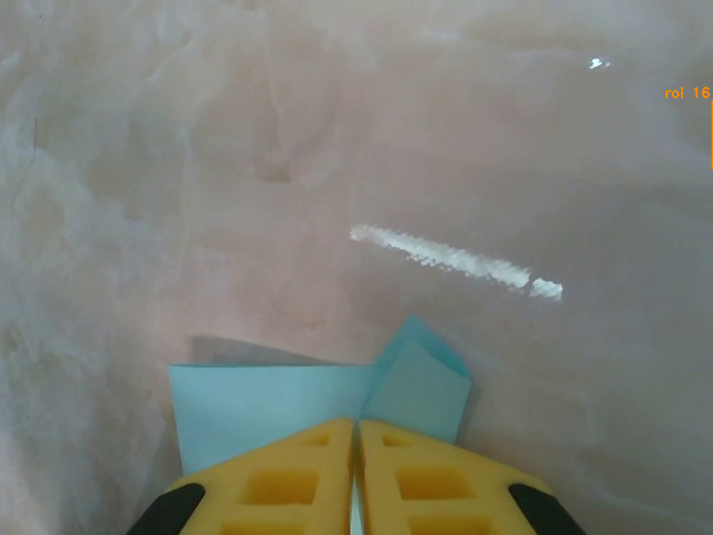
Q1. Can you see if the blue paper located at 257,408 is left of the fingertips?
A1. yes

